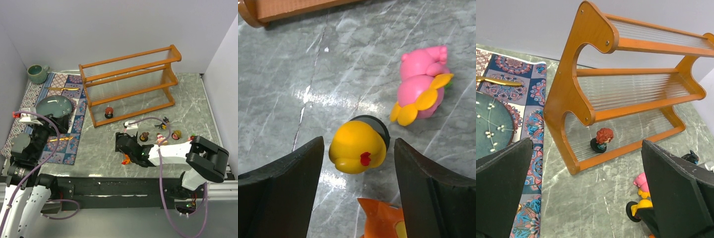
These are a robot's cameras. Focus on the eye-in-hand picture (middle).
Question: How much reach is still needed along the approach axis to get level with the pink toy at (x=421, y=84)?
Answer: The approach depth from the fingertips to the pink toy at (x=421, y=84) is about 2.7 cm.

Question: Distance between end-effector fingertips and the yellow toy at (x=357, y=147)?
Answer: Distance from the claw tips to the yellow toy at (x=357, y=147) is estimated at 2.0 cm.

Question: Relative to the TCP, is the orange toy at (x=383, y=222) off to the right? (yes/no)
Answer: Yes

